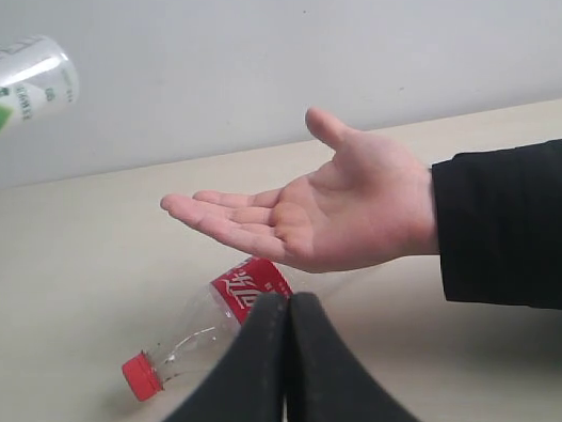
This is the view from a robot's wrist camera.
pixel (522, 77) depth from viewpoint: 59 cm
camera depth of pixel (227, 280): 40 cm
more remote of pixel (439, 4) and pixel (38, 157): pixel (38, 157)
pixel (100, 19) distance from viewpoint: 68 cm
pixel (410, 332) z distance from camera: 39 cm
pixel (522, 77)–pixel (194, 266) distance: 42 cm
